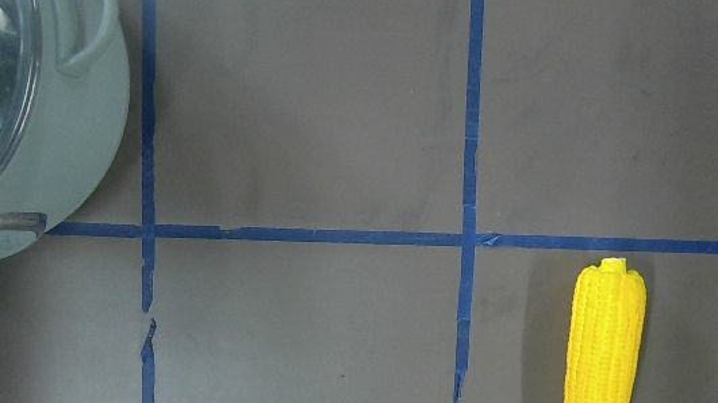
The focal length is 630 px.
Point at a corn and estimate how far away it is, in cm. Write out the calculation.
Pixel: (607, 321)
Edges: (565, 378), (631, 385)
Span in the image = sqrt((631 - 565)^2 + (385 - 378)^2) = 66 px
Physical span: about 4.6 cm
Depth = focal length * physical span / span in the image = 630 * 4.6 / 66 = 43.9 cm
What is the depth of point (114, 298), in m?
0.484
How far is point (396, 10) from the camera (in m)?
0.460
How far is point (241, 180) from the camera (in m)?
0.474
